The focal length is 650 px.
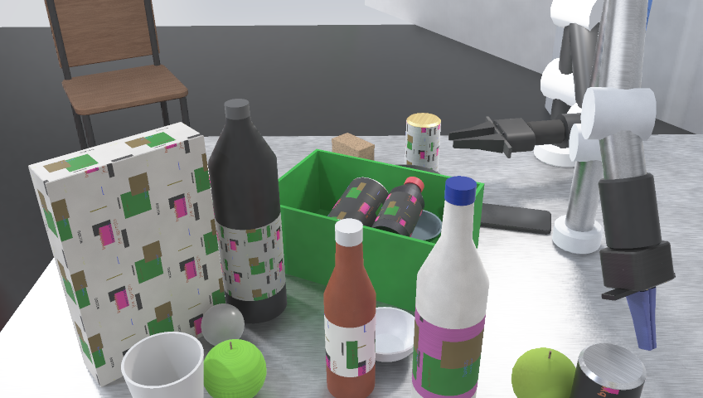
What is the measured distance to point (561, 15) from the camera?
1.22 meters

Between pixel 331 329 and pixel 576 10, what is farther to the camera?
pixel 576 10

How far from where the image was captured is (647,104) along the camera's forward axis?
2.269 feet

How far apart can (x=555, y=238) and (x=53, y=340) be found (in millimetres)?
776

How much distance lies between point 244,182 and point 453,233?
0.29 m

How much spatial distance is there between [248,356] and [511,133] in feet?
2.10

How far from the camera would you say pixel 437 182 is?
1.04 meters

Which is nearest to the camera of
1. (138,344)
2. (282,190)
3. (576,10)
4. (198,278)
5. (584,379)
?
(584,379)

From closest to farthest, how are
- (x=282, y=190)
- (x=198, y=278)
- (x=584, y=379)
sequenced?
(x=584, y=379) < (x=198, y=278) < (x=282, y=190)

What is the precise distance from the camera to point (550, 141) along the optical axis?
117.6 centimetres

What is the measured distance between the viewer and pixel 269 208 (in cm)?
83.6

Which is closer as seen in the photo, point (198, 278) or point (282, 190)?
point (198, 278)

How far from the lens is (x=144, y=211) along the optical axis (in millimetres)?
753

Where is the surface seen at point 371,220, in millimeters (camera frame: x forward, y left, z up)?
(984, -31, -33)

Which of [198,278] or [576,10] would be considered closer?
[198,278]

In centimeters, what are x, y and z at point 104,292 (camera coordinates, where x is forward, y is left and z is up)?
(75.7, 28.9, -10.9)

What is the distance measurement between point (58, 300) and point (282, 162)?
1.779ft

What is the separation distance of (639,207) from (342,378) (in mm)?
386

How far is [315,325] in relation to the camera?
90.4cm

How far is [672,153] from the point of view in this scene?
1375mm

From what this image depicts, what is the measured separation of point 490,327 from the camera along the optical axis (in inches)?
35.34

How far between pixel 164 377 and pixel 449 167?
0.77 metres

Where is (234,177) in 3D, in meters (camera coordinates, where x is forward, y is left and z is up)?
(0.795, 0.144, 0.027)
